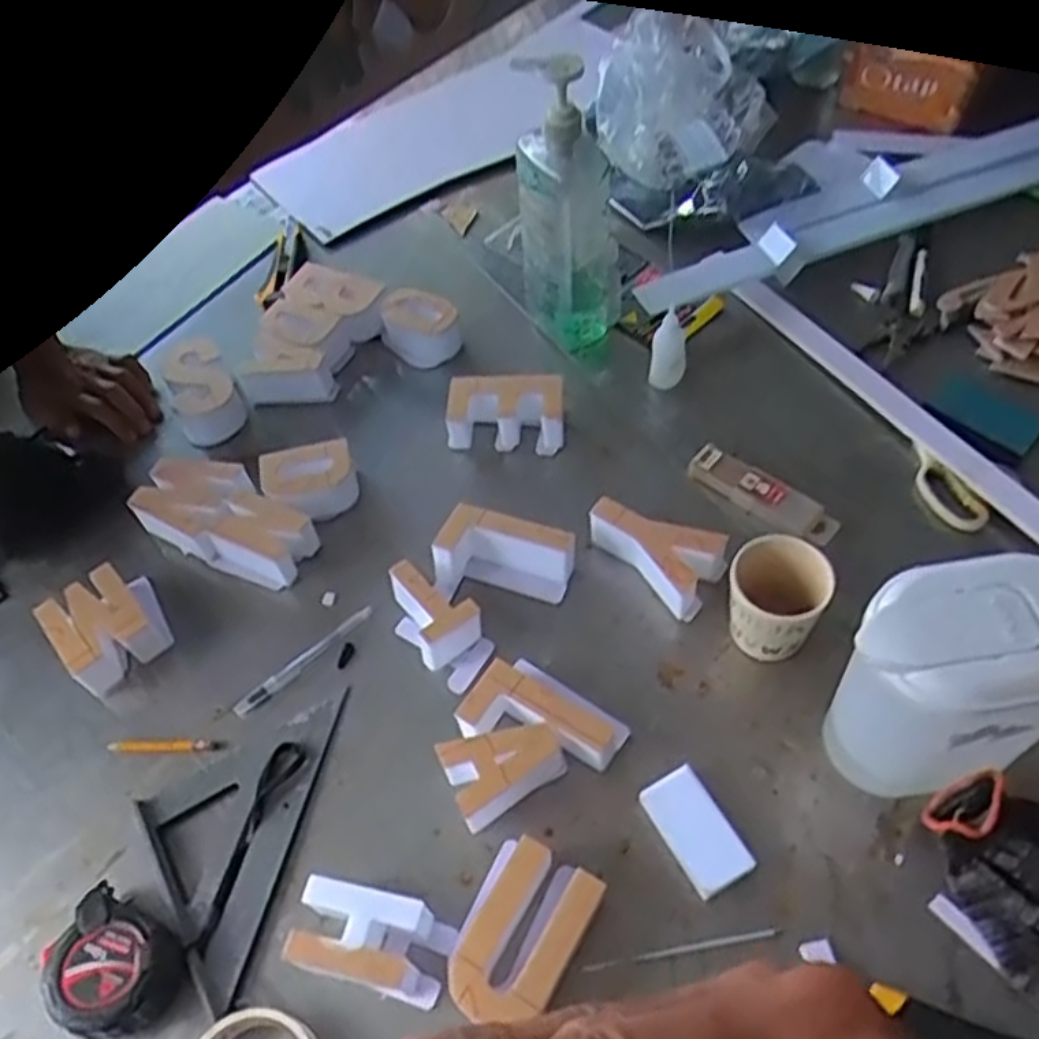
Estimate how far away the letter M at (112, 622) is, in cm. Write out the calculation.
Edges: (58, 657), (156, 594)
Actual size ≈ 10.1 cm
Size in pixels = √((156 - 58)² + (657 - 594)²) = 117 px
Focal length ≈ 880 px
Depth = focal length × actual size / size in pixels = 880 × 10.1 / 117 = 76.0 cm
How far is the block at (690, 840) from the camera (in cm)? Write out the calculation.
Edges: (661, 777), (732, 884)
Actual size ≈ 9.1 cm
Size in pixels = √((732 - 661)² + (884 - 777)²) = 128 px
Depth = focal length × actual size / size in pixels = 880 × 9.1 / 128 = 62.6 cm
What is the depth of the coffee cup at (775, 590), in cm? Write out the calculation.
Edges: (781, 534), (781, 661)
Actual size ≈ 10.0 cm
Size in pixels = 661 - 534 = 127 px
Depth = focal length × actual size / size in pixels = 880 × 10.0 / 127 = 69.3 cm
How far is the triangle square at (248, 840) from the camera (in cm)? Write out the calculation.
Edges: (339, 689), (214, 1021)
Actual size ≈ 26.5 cm
Size in pixels = √((339 - 214)² + (1021 - 689)²) = 355 px
Depth = focal length × actual size / size in pixels = 880 × 26.5 / 355 = 65.7 cm
